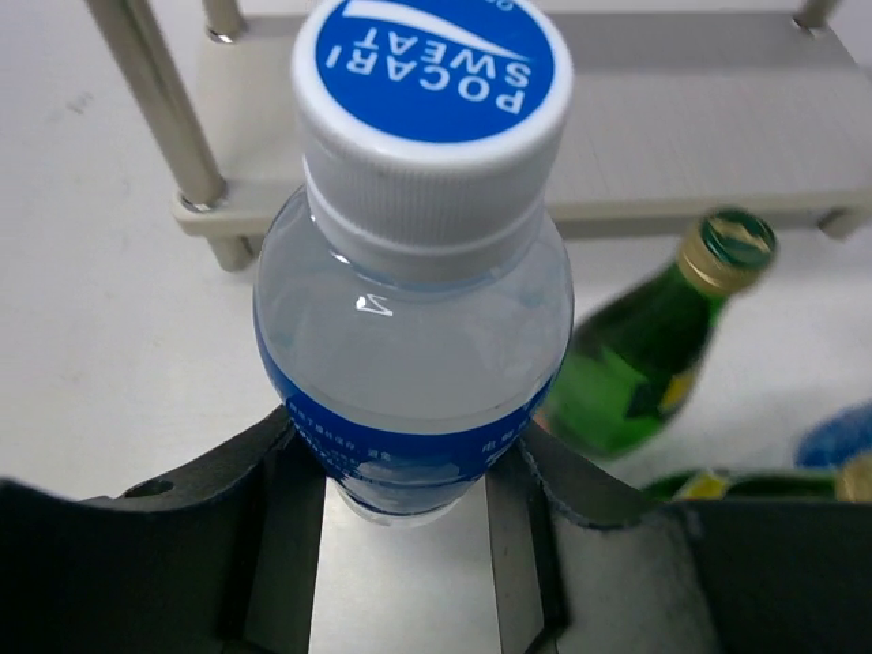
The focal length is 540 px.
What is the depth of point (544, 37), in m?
0.059
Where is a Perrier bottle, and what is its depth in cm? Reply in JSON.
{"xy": [634, 357], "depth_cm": 21.6}
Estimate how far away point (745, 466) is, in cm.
32.5
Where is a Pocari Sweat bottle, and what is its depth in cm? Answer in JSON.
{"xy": [413, 292], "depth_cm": 7.4}
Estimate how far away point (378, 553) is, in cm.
29.3
